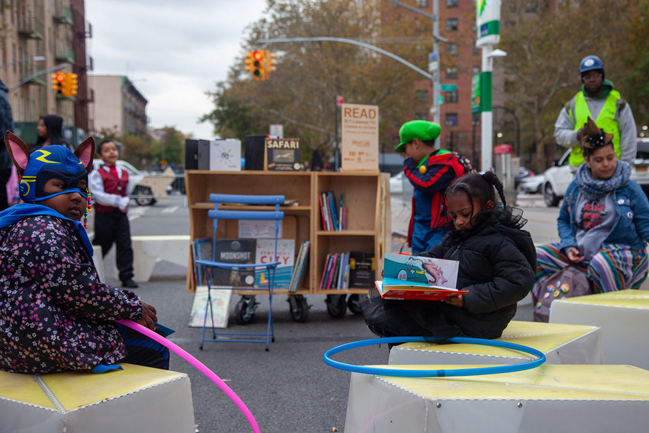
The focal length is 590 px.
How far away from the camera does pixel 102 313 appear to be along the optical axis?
250 cm

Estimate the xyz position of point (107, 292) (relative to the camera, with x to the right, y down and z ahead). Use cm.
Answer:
(-91, 32, 249)

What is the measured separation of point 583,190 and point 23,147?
13.4 feet

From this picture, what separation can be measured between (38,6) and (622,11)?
40.1m

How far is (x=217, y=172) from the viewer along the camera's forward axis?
577 centimetres

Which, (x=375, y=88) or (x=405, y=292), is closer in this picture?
(x=405, y=292)

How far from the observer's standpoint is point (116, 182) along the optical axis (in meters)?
7.55

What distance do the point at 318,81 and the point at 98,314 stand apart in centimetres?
3486

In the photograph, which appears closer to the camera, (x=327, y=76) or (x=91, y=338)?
(x=91, y=338)

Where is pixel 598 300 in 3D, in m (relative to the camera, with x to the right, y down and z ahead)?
(1.80, 0.55, 3.88)

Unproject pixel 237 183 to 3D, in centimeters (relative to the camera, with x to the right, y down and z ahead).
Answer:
(-94, -35, 636)

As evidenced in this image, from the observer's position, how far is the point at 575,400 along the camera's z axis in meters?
2.18

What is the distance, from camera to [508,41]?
134ft

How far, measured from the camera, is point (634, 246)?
15.2ft

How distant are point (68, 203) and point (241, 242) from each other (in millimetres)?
3370

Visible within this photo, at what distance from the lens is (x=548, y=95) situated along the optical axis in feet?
136

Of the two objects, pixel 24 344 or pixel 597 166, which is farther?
pixel 597 166

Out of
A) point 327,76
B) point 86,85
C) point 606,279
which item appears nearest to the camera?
point 606,279

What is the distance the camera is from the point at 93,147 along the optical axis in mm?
2965

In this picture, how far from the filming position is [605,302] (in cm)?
381

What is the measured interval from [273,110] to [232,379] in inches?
1451

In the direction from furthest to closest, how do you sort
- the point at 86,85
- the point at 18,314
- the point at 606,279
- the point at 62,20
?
1. the point at 86,85
2. the point at 62,20
3. the point at 606,279
4. the point at 18,314

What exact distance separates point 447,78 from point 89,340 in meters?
59.2
